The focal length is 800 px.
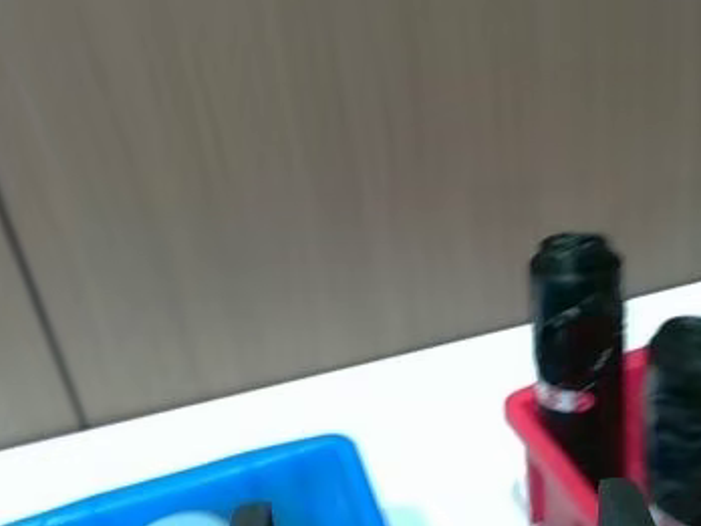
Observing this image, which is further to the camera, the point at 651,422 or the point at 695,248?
the point at 695,248

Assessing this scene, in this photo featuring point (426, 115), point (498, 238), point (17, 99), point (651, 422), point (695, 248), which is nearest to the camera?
point (651, 422)

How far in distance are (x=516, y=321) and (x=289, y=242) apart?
182mm

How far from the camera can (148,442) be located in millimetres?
515

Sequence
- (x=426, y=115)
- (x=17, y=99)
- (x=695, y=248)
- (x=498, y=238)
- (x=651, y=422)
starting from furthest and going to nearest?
(x=695, y=248) > (x=498, y=238) > (x=426, y=115) > (x=17, y=99) > (x=651, y=422)

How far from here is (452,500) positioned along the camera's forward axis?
43.6 cm

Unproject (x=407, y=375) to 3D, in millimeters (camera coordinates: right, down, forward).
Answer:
(40, 77, 543)

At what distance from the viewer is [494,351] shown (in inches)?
22.02

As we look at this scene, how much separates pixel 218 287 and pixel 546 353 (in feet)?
0.788

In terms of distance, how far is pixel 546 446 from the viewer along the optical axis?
358 mm

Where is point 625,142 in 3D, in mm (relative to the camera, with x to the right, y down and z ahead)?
(192, -84, 540)

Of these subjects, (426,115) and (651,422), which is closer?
(651,422)

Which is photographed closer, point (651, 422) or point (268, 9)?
point (651, 422)

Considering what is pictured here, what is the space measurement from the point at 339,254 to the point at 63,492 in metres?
0.222

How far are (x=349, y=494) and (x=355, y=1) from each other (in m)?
0.282

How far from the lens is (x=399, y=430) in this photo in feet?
1.625

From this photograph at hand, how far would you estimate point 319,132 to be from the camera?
1.617ft

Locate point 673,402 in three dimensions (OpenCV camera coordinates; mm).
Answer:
(105, 45, 251)

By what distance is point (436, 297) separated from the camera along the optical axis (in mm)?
553

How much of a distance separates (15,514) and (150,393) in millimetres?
104

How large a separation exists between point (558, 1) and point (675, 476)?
334 mm

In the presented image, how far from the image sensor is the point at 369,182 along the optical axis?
0.511 m

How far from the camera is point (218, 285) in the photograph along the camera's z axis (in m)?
0.514
